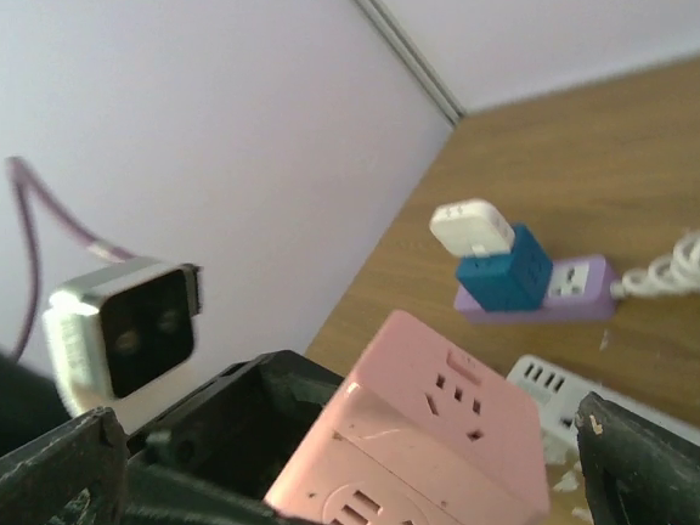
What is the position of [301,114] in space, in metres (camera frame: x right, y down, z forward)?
(-0.077, -0.237, 0.766)

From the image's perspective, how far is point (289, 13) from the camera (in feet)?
2.429

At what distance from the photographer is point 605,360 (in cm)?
39.2

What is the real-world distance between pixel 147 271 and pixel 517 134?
0.649 metres

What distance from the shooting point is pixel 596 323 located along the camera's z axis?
0.419m

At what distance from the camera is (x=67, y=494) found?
0.075 meters

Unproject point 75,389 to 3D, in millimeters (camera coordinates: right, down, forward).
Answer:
(-99, 46, 169)

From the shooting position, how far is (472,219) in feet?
1.306

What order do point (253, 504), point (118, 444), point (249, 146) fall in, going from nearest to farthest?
point (118, 444)
point (253, 504)
point (249, 146)

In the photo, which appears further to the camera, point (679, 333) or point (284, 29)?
point (284, 29)

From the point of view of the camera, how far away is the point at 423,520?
0.124 metres

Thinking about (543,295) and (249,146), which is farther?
(249,146)

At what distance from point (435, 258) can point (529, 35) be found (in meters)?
0.351

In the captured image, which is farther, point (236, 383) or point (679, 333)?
point (679, 333)

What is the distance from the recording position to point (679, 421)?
1.071ft

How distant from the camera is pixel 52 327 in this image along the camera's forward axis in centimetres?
16.2

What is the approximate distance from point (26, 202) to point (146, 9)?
30.1 cm

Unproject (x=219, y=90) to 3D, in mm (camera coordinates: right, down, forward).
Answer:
(-192, -252, 698)

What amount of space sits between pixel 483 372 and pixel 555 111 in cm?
62.3

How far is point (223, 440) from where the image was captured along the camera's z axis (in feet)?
0.642

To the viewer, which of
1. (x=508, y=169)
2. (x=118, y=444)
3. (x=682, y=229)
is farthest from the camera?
(x=508, y=169)

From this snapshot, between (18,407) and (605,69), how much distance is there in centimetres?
74.2

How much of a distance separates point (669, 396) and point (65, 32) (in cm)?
75.2
